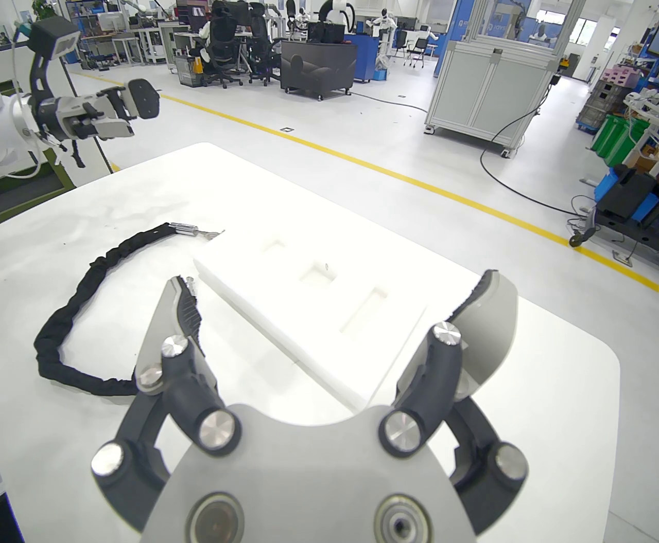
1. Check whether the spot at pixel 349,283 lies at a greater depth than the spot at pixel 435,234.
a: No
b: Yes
a
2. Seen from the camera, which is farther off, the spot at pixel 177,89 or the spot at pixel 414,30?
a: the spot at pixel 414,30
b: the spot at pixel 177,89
a
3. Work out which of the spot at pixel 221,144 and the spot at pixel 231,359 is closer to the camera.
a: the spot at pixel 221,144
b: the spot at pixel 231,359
b
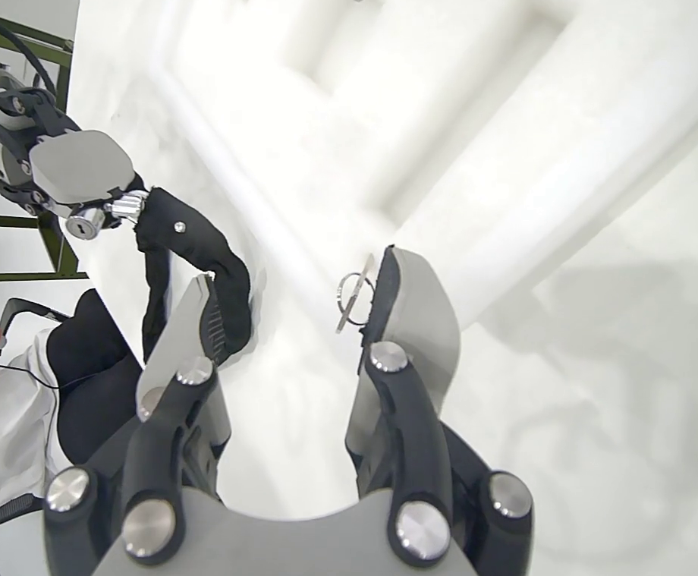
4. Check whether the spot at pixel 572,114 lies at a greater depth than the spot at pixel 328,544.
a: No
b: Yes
b
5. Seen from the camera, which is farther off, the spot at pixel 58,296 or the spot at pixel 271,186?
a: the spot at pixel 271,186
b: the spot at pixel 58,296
b
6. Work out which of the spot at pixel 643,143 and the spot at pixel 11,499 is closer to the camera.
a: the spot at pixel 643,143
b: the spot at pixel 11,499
a
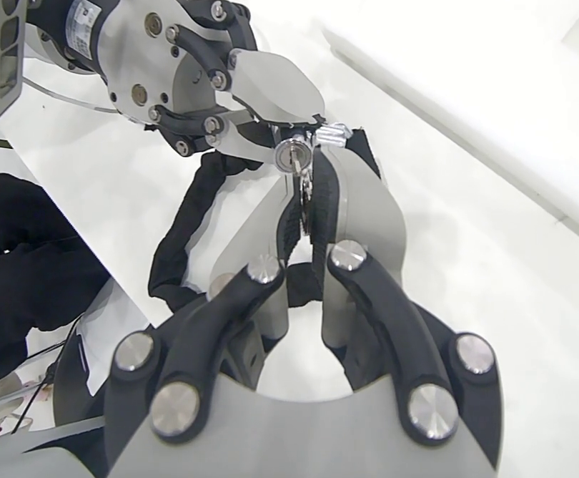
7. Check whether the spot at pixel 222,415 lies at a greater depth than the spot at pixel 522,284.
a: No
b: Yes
a
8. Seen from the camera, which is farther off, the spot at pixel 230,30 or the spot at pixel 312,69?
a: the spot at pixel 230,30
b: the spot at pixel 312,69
b
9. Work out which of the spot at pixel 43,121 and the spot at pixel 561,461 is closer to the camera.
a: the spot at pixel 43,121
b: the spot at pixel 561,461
b
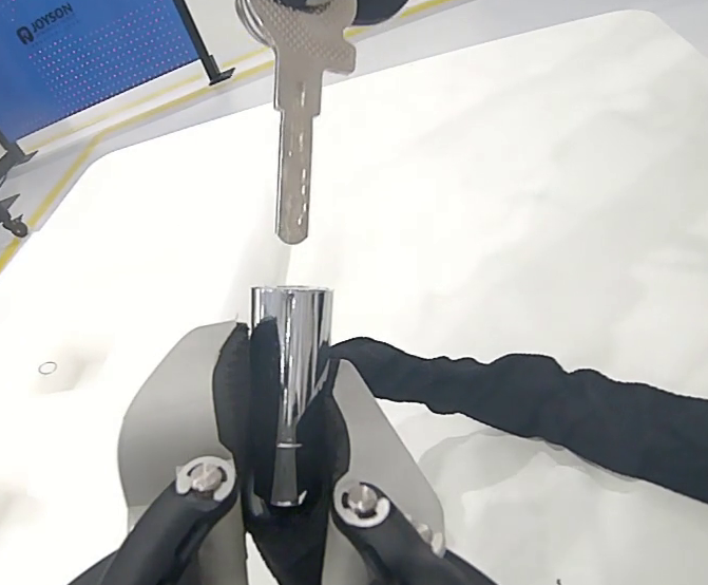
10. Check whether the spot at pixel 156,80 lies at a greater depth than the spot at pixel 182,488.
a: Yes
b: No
a
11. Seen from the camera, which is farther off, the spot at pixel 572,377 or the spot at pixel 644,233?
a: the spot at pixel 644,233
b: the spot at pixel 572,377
a
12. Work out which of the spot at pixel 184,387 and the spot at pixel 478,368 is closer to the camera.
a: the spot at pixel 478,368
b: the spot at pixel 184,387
b
